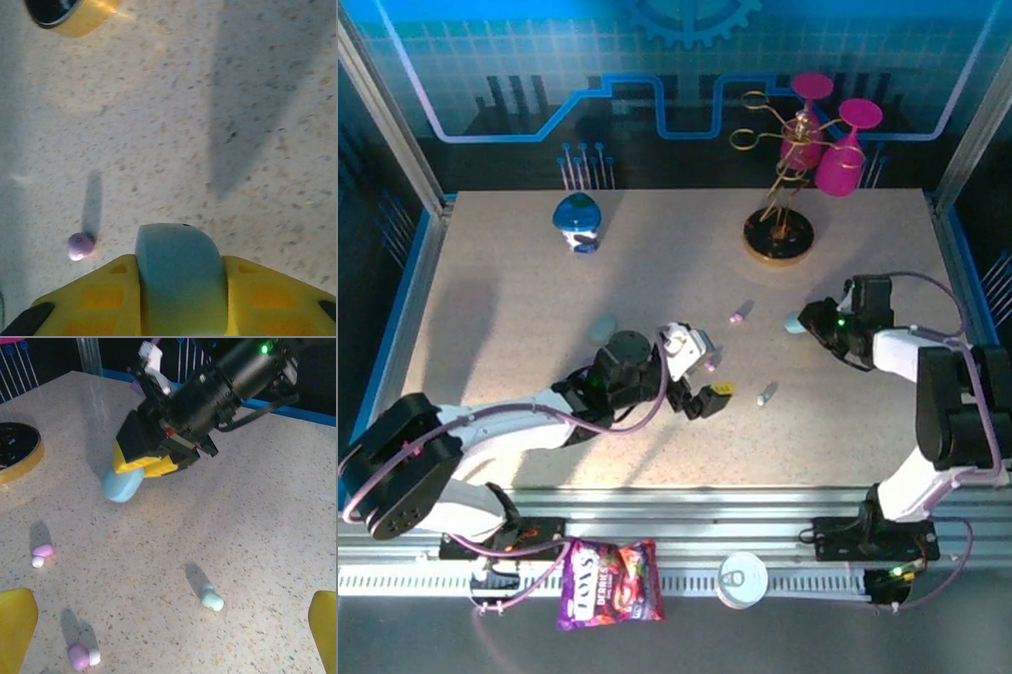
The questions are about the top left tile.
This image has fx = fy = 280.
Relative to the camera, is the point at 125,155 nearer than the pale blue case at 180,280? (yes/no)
No.
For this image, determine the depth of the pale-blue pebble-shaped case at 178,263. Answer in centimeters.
It's 7.4 centimeters away.
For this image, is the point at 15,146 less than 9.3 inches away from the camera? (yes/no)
No.
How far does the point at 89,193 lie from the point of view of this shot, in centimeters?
About 20.7 centimeters.
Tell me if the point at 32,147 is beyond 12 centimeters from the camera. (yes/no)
Yes.
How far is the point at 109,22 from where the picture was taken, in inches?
Estimated at 7.2 inches.
